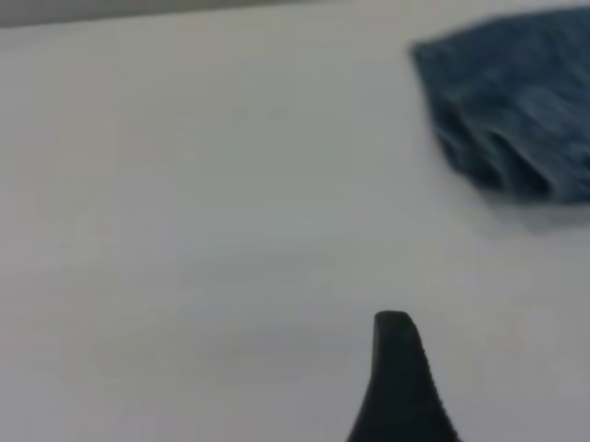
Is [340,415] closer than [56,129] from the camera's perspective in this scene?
Yes

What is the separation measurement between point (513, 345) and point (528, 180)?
0.16 metres

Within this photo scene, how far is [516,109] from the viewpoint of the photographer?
1.902 ft

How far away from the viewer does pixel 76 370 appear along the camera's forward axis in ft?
1.47

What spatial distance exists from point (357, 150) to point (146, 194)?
0.21 metres

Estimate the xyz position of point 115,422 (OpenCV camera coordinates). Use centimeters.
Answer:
(-13.9, 14.6, 42.7)

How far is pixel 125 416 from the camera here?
42.9 centimetres

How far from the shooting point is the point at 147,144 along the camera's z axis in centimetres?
57.9

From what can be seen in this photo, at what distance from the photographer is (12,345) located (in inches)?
18.14

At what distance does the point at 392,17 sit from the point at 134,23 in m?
0.31

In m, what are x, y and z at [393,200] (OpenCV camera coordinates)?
(0.087, -0.026, 0.533)

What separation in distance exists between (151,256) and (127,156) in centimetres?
12.5

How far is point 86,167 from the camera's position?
563mm

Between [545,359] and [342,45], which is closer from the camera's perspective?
[545,359]

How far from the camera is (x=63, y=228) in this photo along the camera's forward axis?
1.718 feet

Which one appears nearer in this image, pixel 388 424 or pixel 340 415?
pixel 388 424

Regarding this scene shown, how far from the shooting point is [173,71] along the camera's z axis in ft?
2.10

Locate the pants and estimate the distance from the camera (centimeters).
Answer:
[516,102], 58.4 centimeters
